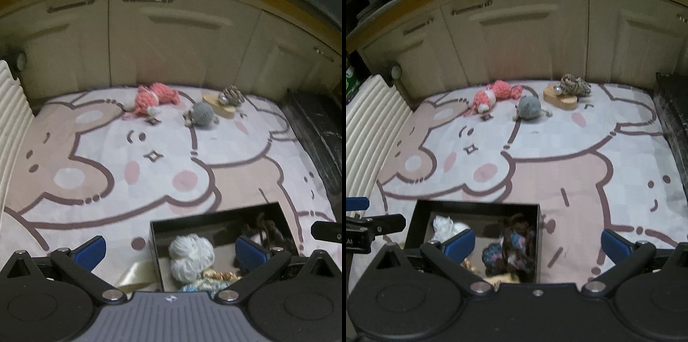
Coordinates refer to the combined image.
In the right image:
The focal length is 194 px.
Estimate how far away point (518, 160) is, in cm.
35.2
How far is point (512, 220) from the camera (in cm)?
24.1
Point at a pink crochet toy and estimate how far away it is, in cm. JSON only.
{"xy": [493, 97], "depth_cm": 42.3}
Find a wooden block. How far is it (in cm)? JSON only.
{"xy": [560, 100], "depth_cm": 41.1}
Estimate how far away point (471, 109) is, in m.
0.440
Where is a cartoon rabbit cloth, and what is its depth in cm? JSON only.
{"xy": [562, 163], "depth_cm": 34.0}
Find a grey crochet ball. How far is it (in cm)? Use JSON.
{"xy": [529, 108], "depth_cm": 37.8}
